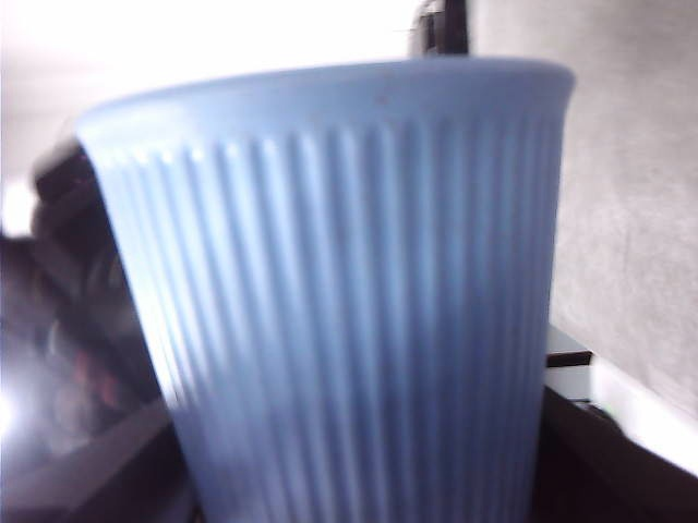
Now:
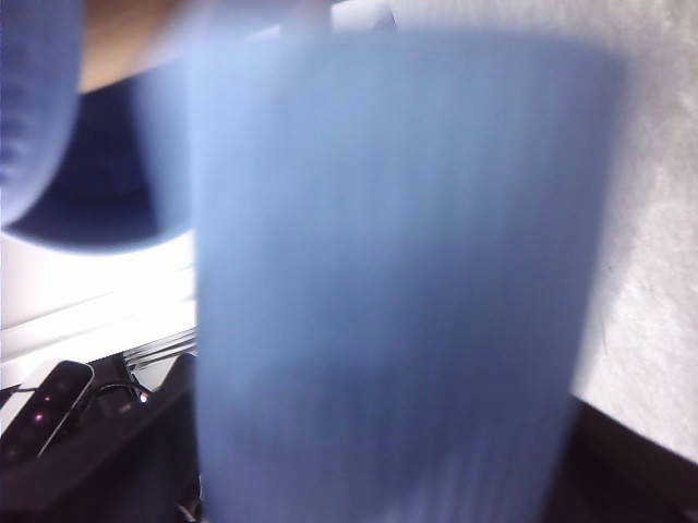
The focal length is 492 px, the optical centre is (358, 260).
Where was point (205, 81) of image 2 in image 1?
out of view
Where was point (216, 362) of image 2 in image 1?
moved
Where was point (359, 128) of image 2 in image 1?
out of view
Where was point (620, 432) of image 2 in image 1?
on the gripper
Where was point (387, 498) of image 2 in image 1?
out of view
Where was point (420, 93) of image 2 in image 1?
out of view
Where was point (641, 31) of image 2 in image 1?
out of view
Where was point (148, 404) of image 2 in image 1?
on the gripper
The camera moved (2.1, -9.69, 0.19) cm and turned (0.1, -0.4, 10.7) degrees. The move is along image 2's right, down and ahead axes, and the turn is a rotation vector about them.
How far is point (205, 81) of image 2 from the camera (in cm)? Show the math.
Match in image 1: out of view, so can't triangulate
Depth ≈ 7.1 cm
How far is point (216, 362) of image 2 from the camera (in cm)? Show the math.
Match in image 1: it moved, so can't triangulate
Depth ≈ 8.2 cm
